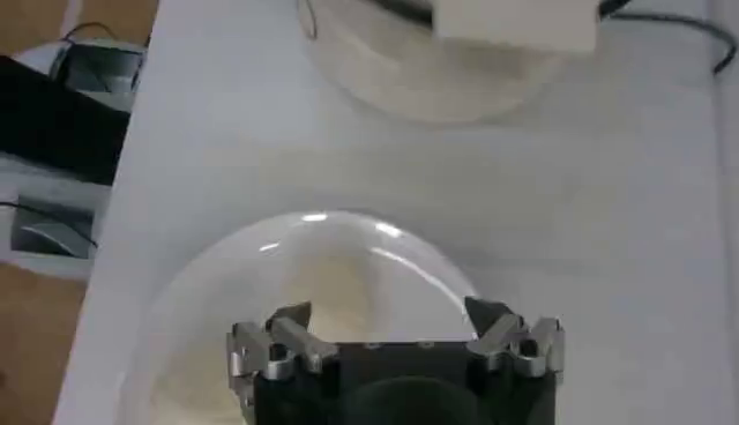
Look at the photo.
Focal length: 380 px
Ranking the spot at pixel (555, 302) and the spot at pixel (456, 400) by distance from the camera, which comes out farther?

the spot at pixel (555, 302)

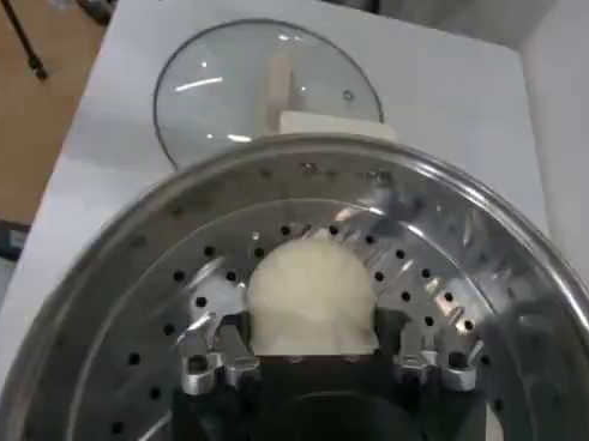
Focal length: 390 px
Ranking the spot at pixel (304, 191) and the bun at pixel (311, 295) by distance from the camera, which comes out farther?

the spot at pixel (304, 191)

